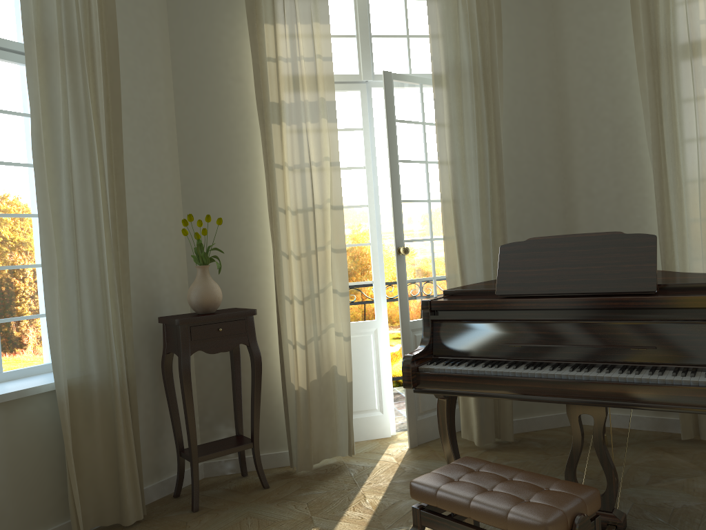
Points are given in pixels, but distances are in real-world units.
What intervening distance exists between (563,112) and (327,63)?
6.05ft

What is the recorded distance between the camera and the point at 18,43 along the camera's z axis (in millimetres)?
3491

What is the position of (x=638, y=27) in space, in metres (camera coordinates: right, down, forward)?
(1.93, -1.61, 4.14)

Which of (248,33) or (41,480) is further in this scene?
(248,33)

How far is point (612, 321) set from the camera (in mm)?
2669

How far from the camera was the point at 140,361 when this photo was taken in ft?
12.2

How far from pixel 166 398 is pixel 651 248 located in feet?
9.54

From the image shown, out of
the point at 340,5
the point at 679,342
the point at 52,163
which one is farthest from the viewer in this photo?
the point at 340,5

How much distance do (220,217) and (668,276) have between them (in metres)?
2.72

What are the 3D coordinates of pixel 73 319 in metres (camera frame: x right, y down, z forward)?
(-1.48, 0.29, 3.23)

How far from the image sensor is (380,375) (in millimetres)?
4651

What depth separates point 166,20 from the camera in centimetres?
402

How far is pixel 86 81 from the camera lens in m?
3.28

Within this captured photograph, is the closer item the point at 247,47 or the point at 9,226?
the point at 9,226

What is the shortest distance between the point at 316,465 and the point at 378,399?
742mm

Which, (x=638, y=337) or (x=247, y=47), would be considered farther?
(x=247, y=47)

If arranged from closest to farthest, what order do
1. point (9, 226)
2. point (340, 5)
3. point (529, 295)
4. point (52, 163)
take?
1. point (529, 295)
2. point (52, 163)
3. point (9, 226)
4. point (340, 5)

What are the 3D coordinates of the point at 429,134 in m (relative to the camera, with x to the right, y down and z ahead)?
(0.58, -0.99, 4.61)

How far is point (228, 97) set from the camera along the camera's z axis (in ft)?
13.5

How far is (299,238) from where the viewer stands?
4.02 meters

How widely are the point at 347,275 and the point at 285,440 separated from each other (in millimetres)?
1216

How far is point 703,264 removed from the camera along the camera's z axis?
13.0ft

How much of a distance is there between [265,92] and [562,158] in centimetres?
227
